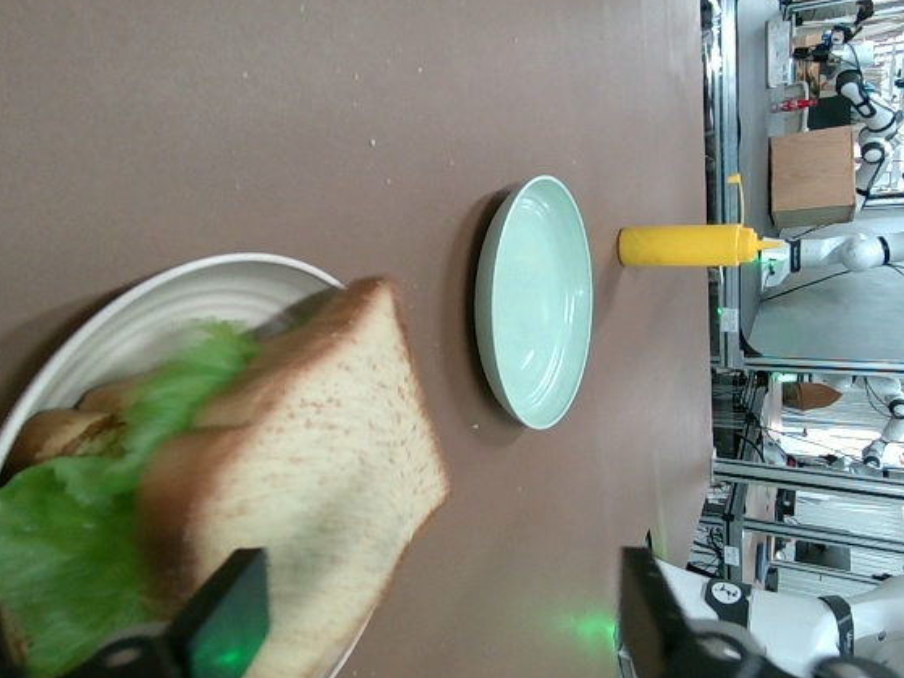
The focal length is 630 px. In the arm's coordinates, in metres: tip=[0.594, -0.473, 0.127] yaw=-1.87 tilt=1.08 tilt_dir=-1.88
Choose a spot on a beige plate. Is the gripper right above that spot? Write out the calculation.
Beige plate: pixel (139, 295)
Going straight down, the gripper lands at: (273, 520)
Gap right in the image ≈ -0.004 m
Gap up in the image ≈ 0.070 m
Image right, in the arm's axes = (cos(yaw), sin(yaw)) = (cos(-1.87), sin(-1.87)) = (-0.295, -0.956)
Image up, in the arm's axes = (-sin(yaw), cos(yaw)) = (0.956, -0.295)
Move = gap right × image right + gap up × image up = -0.004 × (-0.295, -0.956) + 0.070 × (0.956, -0.295) = (0.068, -0.017) m
New position = tip + move = (0.594, -0.473) + (0.068, -0.017) = (0.662, -0.490) m
Length of the move = √(0.068² + (-0.017)²) = 0.070 m
Lined up (within 0.02 m)? 0.070 ≥ 0.02, so no
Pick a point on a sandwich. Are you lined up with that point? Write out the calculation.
Sandwich: pixel (269, 483)
Going straight down, the gripper lands at: (273, 520)
Gap right in the image ≈ 0.001 m
Gap up in the image ≈ 0.012 m
Image right, in the arm's axes = (cos(yaw), sin(yaw)) = (cos(-1.87), sin(-1.87)) = (-0.295, -0.956)
Image up, in the arm's axes = (-sin(yaw), cos(yaw)) = (0.956, -0.295)
Move = gap right × image right + gap up × image up = 0.001 × (-0.295, -0.956) + 0.012 × (0.956, -0.295) = (0.011, -0.004) m
New position = tip + move = (0.594, -0.473) + (0.011, -0.004) = (0.605, -0.477) m
Length of the move = √(0.011² + (-0.004)²) = 0.012 m
Lined up (within 0.02 m)? 0.012 < 0.02, so yes
